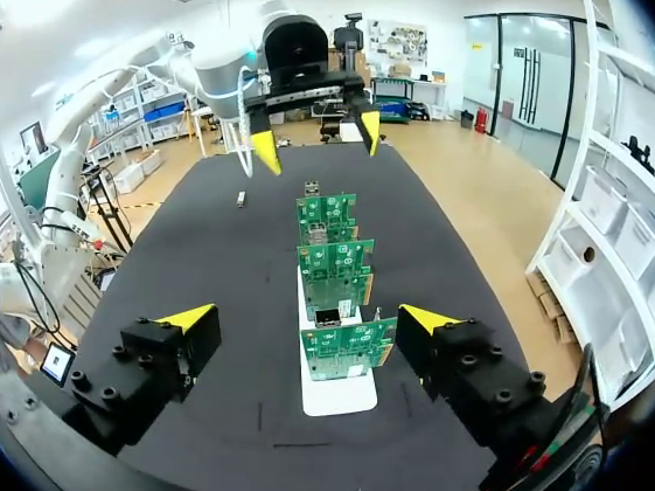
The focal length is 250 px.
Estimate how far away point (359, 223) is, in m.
0.46
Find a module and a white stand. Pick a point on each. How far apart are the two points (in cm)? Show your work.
Module: at (336, 271), depth ≈ 22.7 cm
White stand: at (336, 396), depth ≈ 21.4 cm
Gap across the image ≈ 13.9 cm
Depth gap = 22.7 − 21.4 = 1.3 cm
Total distance = √(gap across the image² + depth gap²) = √(13.9² + 1.3²) = 14.0 cm
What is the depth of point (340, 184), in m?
0.58
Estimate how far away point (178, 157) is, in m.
3.14
